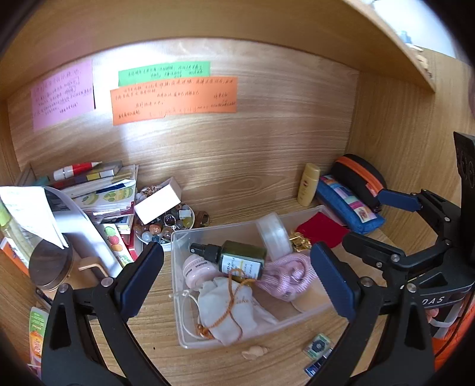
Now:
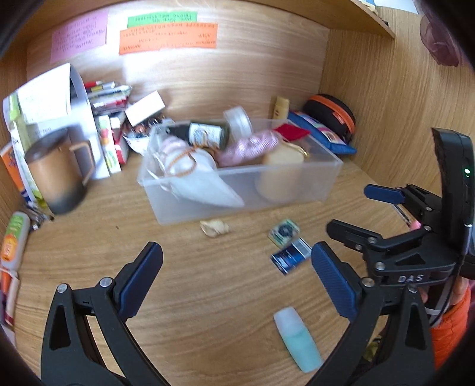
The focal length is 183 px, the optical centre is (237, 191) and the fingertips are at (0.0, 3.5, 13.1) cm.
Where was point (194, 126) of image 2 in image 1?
[227, 258]
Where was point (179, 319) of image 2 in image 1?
out of view
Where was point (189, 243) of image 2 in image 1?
[230, 365]
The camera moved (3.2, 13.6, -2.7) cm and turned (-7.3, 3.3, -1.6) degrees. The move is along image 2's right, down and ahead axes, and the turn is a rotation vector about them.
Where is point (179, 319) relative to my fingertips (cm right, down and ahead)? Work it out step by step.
Match in image 1: out of view, so can't triangulate
Depth by eye ≈ 13.2 cm
Right of the camera ≈ -5.4 cm
Down from the camera ≈ 11.8 cm
From the fingertips = (right, down, depth) - fingertips = (-5.4, 11.8, 13.2) - (0.0, 3.5, 13.1) = (-5.4, 8.3, 0.1) cm
Would closing now pinch that exact spot? no
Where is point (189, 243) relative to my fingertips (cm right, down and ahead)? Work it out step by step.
Match in image 1: (230, 365)
Lens distortion: too large to triangulate
Depth by eye ≈ 20.0 cm
Right of the camera ≈ -5.5 cm
Down from the camera ≈ 6.0 cm
From the fingertips = (right, down, depth) - fingertips = (-5.5, 6.0, 20.0) - (0.0, 3.5, 13.1) = (-5.5, 2.5, 6.9) cm
Would closing now pinch that exact spot? no
